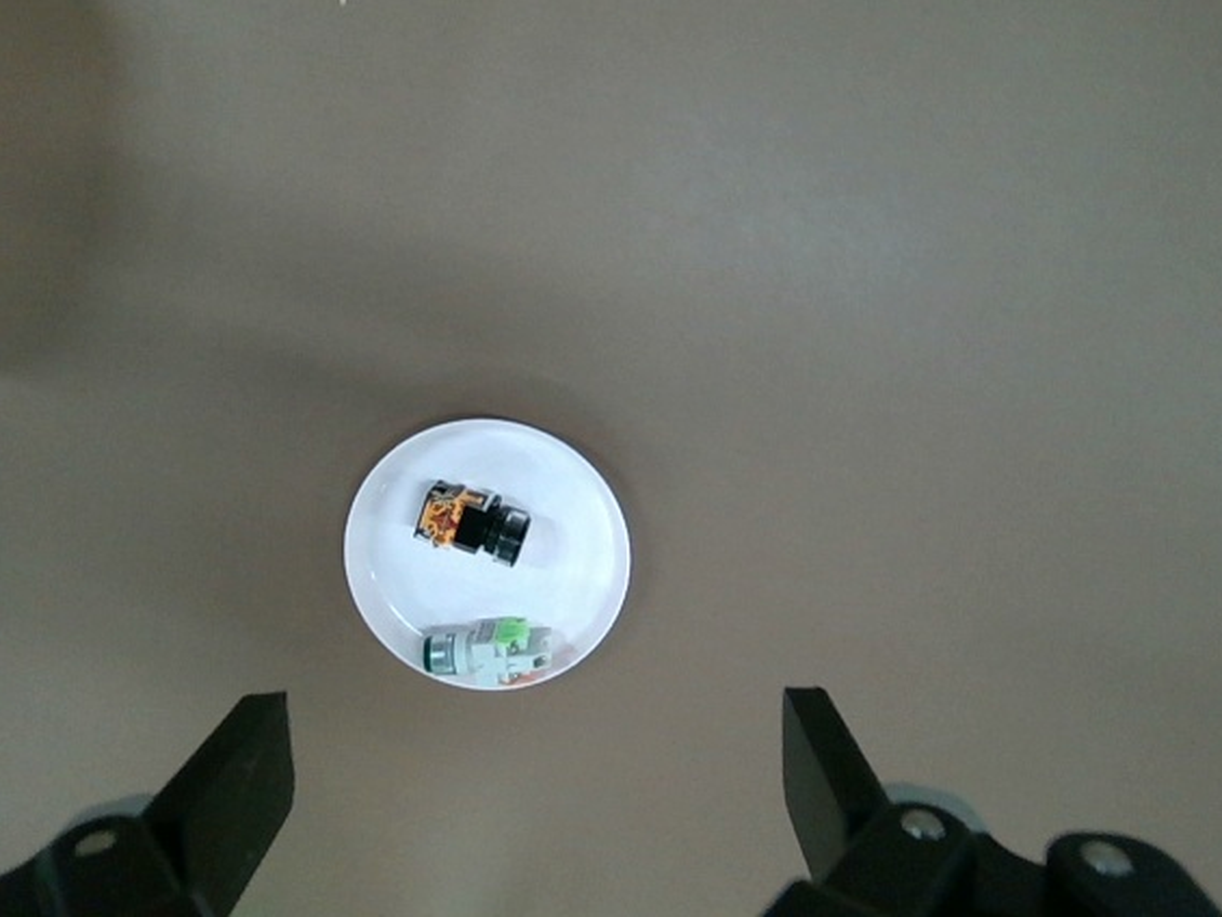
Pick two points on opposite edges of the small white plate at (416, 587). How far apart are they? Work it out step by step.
Actual size ≈ 18.3 cm
Edges: (344, 554), (628, 554)
Size in the image = 628 − 344 = 284 px
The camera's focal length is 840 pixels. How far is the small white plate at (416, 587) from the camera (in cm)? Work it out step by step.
Distance = focal length × actual size / size in the image = 840 × 18.3 / 284 = 54.1 cm
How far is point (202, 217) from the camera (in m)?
0.515
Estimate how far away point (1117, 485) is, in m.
0.532
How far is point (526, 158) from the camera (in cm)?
50.3
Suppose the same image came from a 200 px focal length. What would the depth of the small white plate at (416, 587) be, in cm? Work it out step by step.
Distance = focal length × actual size / size in the image = 200 × 18.3 / 284 = 12.9 cm
